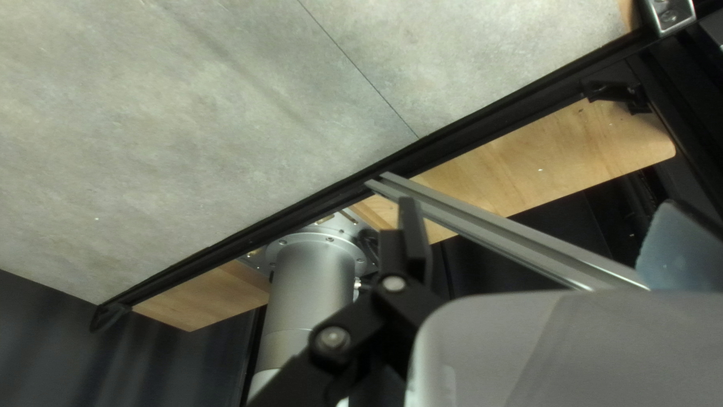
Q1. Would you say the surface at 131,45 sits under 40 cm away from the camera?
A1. yes

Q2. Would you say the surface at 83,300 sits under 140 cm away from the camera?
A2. yes

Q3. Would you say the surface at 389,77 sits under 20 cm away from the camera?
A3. no

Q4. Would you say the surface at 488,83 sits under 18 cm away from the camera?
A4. no

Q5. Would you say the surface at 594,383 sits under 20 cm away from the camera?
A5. yes

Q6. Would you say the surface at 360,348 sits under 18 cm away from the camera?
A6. yes

